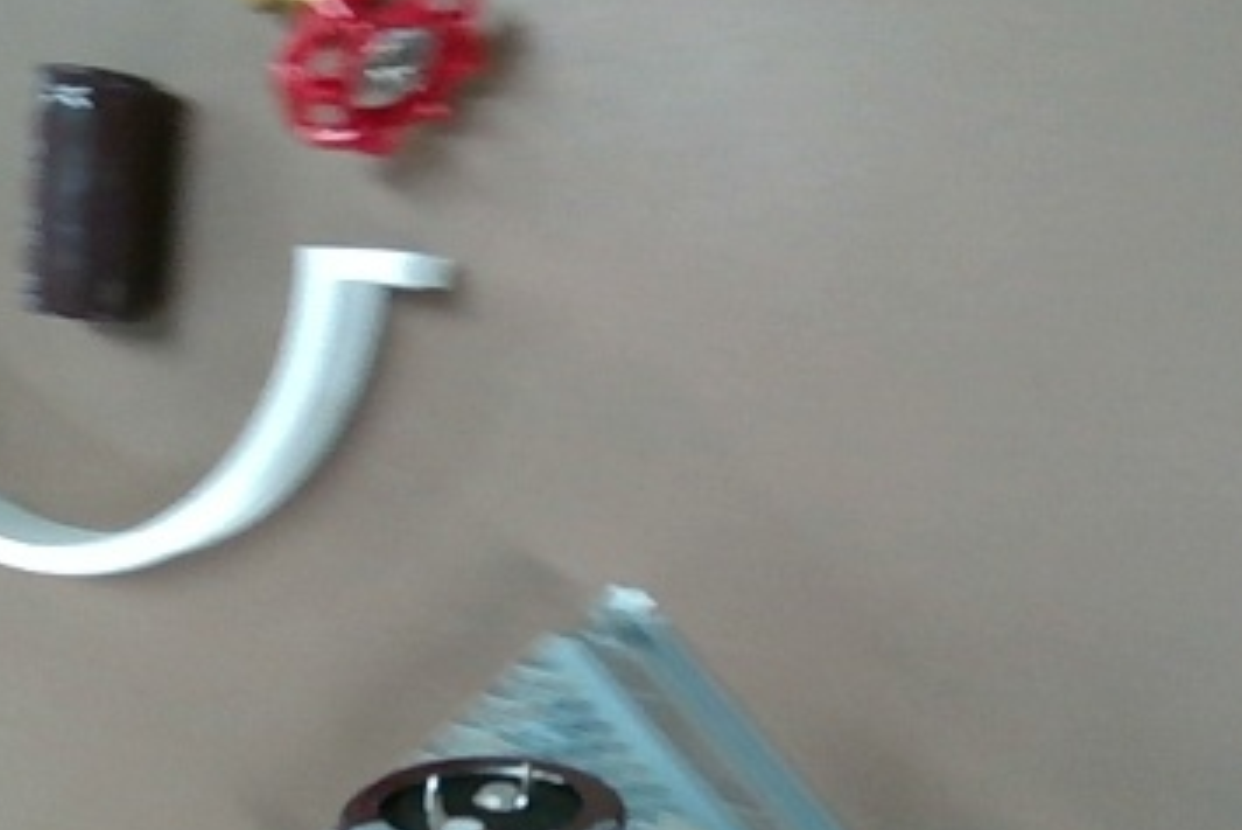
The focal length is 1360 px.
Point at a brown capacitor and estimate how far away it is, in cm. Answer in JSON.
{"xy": [106, 124], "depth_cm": 33.0}
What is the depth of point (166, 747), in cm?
37.2
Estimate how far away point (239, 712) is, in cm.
36.5
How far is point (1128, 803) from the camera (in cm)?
30.5
